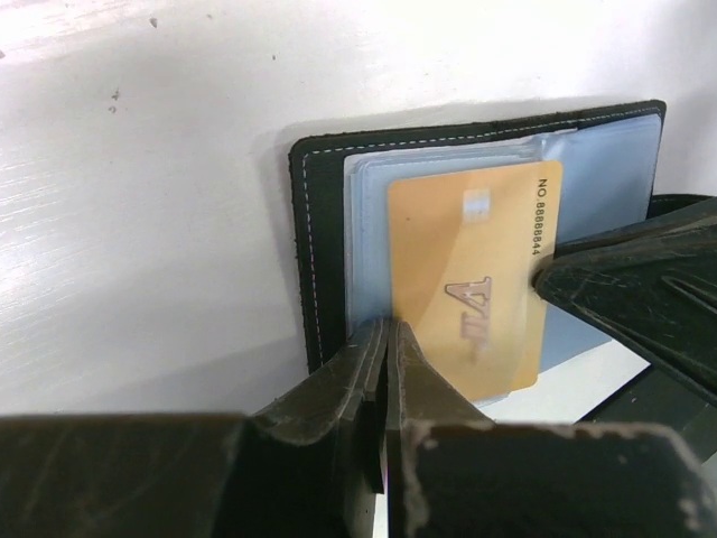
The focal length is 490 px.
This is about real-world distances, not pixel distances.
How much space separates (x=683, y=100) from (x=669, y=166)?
0.028m

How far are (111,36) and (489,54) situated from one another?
0.100 m

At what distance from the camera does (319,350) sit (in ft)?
0.467

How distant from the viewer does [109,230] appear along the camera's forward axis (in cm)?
11.3

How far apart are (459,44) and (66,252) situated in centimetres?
11.4

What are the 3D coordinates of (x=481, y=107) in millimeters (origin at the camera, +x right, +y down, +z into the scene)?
(38, -50, 149)

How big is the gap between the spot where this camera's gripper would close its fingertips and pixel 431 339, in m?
0.015

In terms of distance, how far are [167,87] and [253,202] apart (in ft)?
0.103

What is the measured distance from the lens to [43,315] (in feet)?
0.369

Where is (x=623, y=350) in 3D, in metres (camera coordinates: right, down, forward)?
(0.134, 0.041, 0.233)

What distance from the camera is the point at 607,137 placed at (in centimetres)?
16.0

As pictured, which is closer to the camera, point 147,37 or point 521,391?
point 147,37

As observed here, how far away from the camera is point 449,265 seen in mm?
145

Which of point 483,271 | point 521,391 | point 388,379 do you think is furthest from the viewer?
point 521,391

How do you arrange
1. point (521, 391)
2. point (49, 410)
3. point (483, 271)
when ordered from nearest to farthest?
point (49, 410) → point (483, 271) → point (521, 391)

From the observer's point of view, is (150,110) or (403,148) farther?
(403,148)

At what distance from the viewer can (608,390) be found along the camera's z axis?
23.9 centimetres

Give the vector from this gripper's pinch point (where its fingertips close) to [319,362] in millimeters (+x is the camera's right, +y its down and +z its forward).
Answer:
(-20, 9, -5)

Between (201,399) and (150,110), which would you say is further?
(201,399)

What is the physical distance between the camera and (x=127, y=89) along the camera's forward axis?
0.107 meters

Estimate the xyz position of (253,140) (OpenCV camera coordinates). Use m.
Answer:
(-0.025, -0.031, 0.121)

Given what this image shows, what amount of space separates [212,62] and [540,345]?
0.139 metres

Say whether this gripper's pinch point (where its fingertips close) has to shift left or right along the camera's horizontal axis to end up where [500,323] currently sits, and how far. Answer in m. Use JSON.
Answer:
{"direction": "right", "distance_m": 0.039}

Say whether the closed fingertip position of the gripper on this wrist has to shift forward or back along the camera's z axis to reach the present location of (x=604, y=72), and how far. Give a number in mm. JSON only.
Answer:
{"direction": "forward", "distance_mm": 19}

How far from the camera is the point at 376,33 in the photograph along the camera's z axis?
0.416 ft

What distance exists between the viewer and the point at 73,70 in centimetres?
10.2
